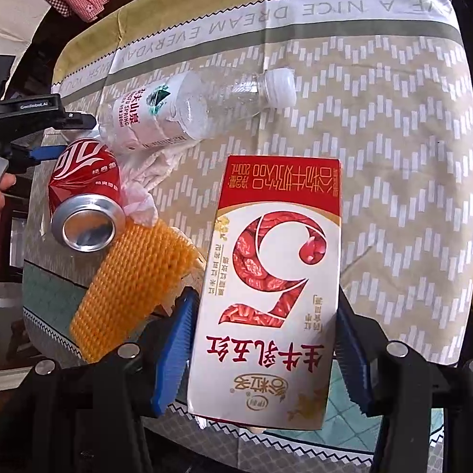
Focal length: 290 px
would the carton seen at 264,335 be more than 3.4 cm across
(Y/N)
Y
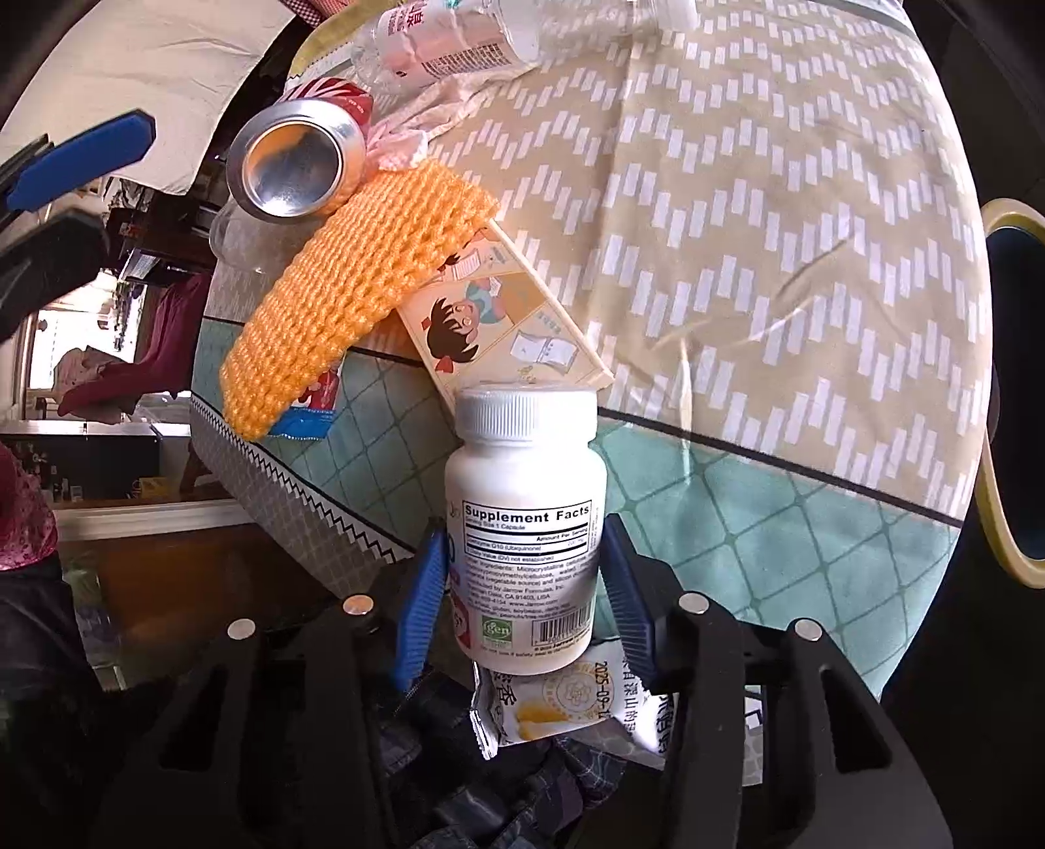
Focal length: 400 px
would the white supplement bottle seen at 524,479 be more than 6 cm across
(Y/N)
N
